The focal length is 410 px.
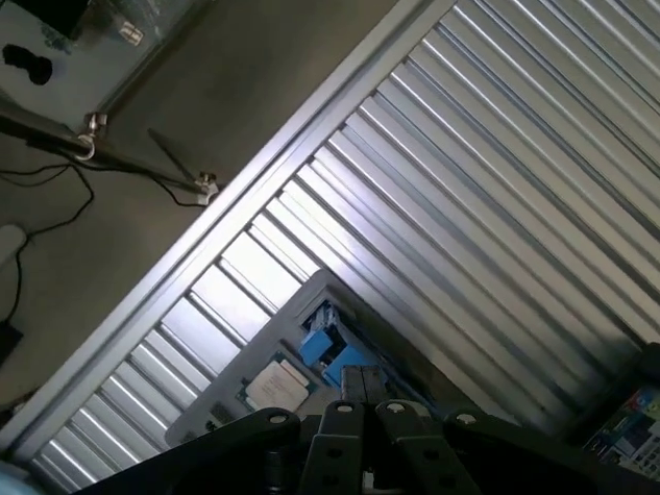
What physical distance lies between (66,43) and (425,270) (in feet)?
3.746

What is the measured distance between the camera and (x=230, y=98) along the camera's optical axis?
3.860 ft

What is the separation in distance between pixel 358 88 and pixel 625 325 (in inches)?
12.26

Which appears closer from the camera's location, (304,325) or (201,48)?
(304,325)

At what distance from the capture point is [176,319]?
359 millimetres

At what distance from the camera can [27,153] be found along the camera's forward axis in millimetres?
1209

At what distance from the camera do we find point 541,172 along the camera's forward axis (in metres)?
0.355

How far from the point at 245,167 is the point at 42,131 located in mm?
195

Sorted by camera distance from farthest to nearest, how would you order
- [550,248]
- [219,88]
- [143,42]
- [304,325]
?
[219,88] → [143,42] → [550,248] → [304,325]

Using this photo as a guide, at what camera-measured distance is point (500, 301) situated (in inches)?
13.98

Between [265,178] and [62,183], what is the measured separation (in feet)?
3.685

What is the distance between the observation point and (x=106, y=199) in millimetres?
1194

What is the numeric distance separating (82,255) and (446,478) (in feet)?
4.413

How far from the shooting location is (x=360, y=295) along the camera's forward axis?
1.170 ft

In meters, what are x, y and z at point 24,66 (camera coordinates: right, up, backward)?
(-0.763, 0.453, -1.019)

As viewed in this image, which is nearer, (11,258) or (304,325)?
(304,325)

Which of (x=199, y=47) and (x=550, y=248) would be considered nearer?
(x=550, y=248)

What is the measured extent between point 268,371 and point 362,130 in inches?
8.67

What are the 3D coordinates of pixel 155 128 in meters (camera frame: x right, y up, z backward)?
(-0.504, 0.344, -1.185)

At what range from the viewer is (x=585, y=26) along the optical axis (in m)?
0.357

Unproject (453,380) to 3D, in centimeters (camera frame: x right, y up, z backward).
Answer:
(10.7, -11.6, -35.5)

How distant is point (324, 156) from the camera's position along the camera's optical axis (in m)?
0.359

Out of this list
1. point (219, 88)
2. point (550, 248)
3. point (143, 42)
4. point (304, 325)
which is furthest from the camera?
point (219, 88)
